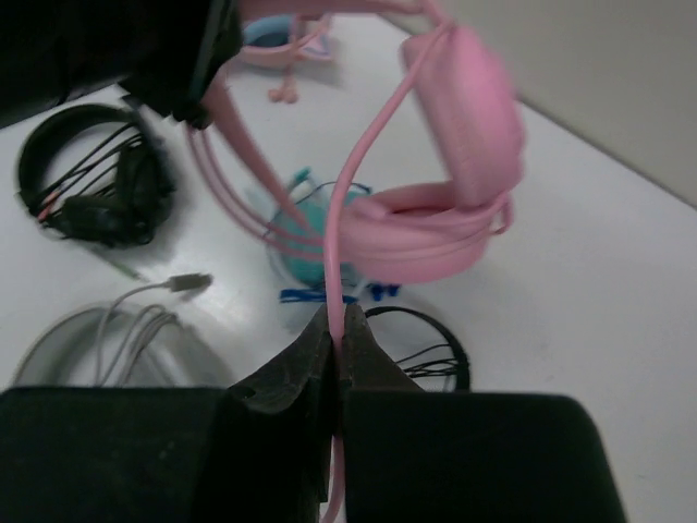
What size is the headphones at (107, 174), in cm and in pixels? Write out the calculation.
Physical span ≈ 17.2 cm
Endpoints: (19, 185), (169, 168)
Span in pixels = √((169 - 19)² + (185 - 168)²) = 151 px
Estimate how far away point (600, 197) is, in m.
0.590
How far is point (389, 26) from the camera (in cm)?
63.2
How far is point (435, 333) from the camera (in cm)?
51.1
